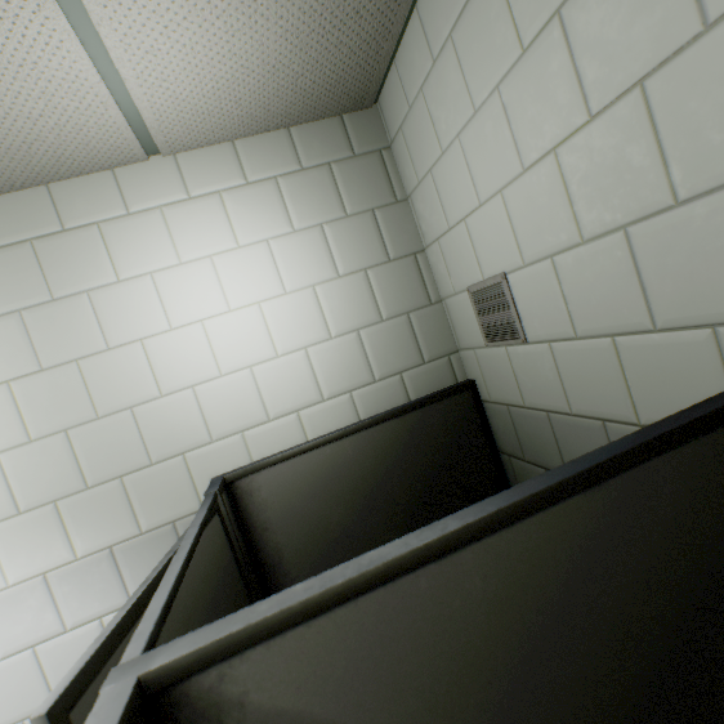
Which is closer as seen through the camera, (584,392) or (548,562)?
(548,562)

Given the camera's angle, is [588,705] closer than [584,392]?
Yes

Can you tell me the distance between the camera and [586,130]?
3.13 ft

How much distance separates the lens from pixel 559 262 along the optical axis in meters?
1.17

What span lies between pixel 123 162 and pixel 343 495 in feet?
5.34

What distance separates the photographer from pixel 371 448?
5.79 ft

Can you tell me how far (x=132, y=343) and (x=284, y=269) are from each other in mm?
693

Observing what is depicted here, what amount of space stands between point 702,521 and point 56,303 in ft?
6.84

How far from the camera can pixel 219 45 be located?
124 cm

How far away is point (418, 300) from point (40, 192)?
1.61 m

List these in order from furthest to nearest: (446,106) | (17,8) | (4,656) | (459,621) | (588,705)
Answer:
(4,656)
(446,106)
(17,8)
(588,705)
(459,621)

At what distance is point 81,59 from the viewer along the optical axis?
112 cm

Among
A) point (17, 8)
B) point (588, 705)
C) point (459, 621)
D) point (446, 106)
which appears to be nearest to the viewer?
point (459, 621)

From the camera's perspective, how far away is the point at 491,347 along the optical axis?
5.48 feet

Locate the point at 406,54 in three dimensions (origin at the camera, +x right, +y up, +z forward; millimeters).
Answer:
(163, 1139, 1532)

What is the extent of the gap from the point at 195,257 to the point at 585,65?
145cm

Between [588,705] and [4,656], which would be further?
[4,656]

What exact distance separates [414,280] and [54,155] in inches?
57.8

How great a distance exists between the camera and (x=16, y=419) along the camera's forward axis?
157 centimetres

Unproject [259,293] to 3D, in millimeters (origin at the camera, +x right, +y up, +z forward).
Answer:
(-444, 298, 1771)

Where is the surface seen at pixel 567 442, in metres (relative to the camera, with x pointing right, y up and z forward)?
(0.70, -0.27, 1.42)

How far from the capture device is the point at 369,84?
1703 millimetres

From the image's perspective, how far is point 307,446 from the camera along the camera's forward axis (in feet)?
5.58
